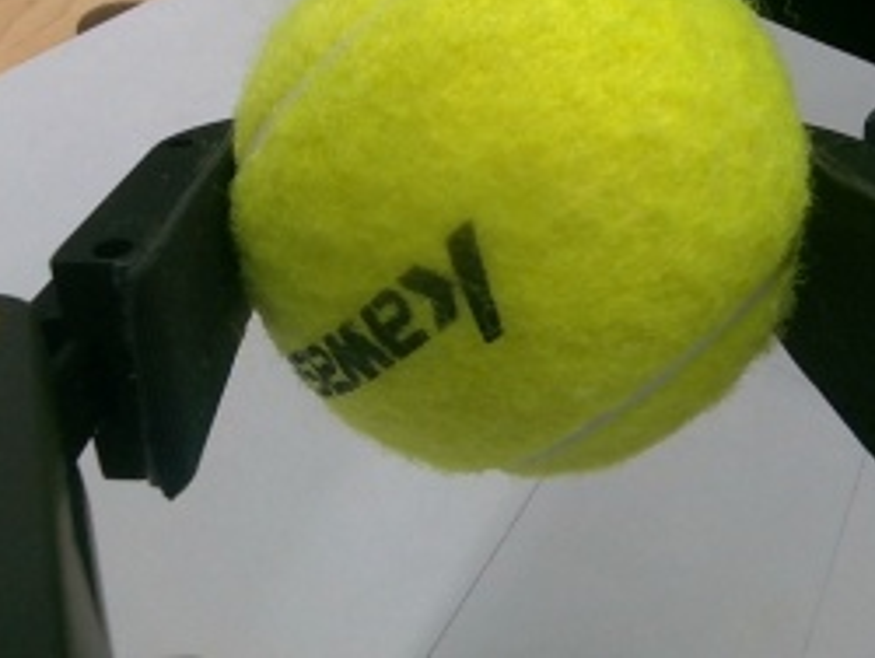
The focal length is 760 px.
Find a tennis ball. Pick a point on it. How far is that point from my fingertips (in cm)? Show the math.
Where the fingertips would meet: pixel (488, 205), depth ≈ 10.8 cm
Tennis ball: pixel (519, 190), depth ≈ 7.5 cm
Forward = object depth - fingertip depth = 7.5 - 10.8 = -3.3 cm
Right of the fingertips ≈ 0.2 cm
Down from the fingertips ≈ 0.0 cm
Distance = √(forward² + right² + down²) = √((-3.3)² + 0.2² + 0.0²) = 3.3 cm
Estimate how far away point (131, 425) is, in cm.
8.0
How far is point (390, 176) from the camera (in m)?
0.077
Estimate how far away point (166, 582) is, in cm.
21.5
